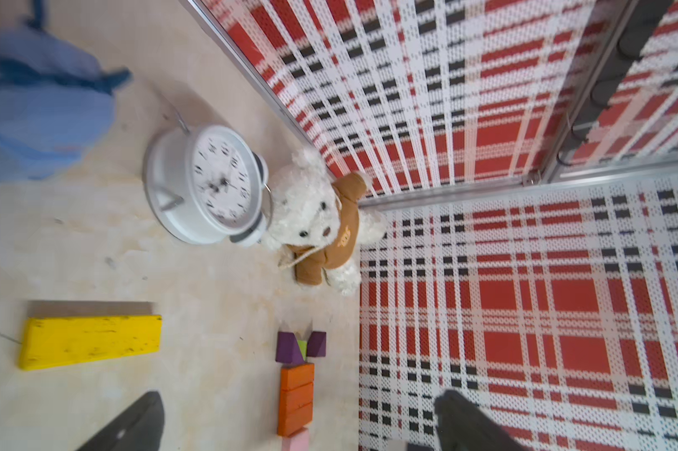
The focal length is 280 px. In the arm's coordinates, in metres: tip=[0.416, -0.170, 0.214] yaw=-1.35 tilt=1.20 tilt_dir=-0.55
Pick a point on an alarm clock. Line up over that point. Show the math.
Alarm clock: pixel (207, 176)
Spot straight below the gripper: (50, 370)
Offset right in the image ≈ 0.079 m
Offset up in the image ≈ 0.156 m
Image right, in the arm's axes = (cos(yaw), sin(yaw)) = (cos(-1.35), sin(-1.35)) = (0.219, -0.976)
Image up, in the arm's axes = (-sin(yaw), cos(yaw)) = (0.976, 0.219)
Move = offset right * image right + offset up * image up = 0.079 * (0.219, -0.976) + 0.156 * (0.976, 0.219) = (0.170, -0.043) m
New position = tip + move = (0.416, -0.170) + (0.170, -0.043) = (0.586, -0.213) m
Length of the move = sqrt(0.170^2 + (-0.043)^2) = 0.175 m
Lined up before the move (within 0.02 m)? 0.175 >= 0.02, so no
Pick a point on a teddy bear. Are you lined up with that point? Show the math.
Teddy bear: pixel (318, 221)
Spot straight below the gripper: (50, 370)
Offset right in the image ≈ 0.238 m
Offset up in the image ≈ 0.158 m
Image right, in the arm's axes = (cos(yaw), sin(yaw)) = (cos(-1.35), sin(-1.35)) = (0.219, -0.976)
Image up, in the arm's axes = (-sin(yaw), cos(yaw)) = (0.976, 0.219)
Move = offset right * image right + offset up * image up = 0.238 * (0.219, -0.976) + 0.158 * (0.976, 0.219) = (0.206, -0.198) m
New position = tip + move = (0.416, -0.170) + (0.206, -0.198) = (0.622, -0.368) m
Length of the move = sqrt(0.206^2 + (-0.198)^2) = 0.286 m
Lined up (within 0.02 m)? 0.286 >= 0.02, so no
